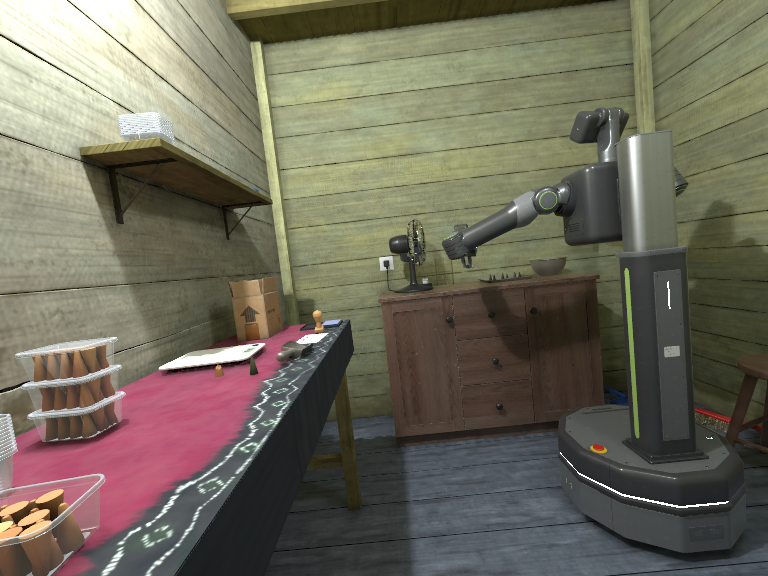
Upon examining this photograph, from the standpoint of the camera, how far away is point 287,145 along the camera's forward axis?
2029 mm

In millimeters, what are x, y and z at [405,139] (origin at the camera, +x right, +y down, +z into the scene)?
(130, -899, 2018)

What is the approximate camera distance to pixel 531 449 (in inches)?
63.56

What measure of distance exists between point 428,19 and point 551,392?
2193 millimetres

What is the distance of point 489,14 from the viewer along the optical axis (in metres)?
1.953

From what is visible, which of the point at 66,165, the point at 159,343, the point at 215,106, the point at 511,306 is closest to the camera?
the point at 66,165

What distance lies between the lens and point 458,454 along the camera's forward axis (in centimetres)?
164.0

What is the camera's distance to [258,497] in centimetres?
38.8

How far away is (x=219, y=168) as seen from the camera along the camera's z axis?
4.566 feet

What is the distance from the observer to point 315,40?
1983mm

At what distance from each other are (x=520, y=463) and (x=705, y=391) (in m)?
1.180

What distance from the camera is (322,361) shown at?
788mm

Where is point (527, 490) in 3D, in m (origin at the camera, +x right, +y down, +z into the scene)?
(0.579, 0.816, 1.344)

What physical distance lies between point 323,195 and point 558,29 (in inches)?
66.73

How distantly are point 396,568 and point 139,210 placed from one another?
132.1 centimetres

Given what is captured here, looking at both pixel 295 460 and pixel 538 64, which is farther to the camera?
pixel 538 64

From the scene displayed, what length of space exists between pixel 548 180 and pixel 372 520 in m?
2.008

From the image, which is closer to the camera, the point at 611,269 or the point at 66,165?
the point at 66,165

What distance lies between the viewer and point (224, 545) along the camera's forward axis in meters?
0.307

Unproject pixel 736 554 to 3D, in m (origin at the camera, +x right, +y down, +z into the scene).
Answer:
(1.045, 0.790, 0.988)

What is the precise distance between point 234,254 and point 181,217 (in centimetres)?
36.0

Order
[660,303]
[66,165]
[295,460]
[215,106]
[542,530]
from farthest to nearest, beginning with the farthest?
[215,106]
[542,530]
[660,303]
[66,165]
[295,460]

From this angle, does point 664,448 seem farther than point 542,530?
No
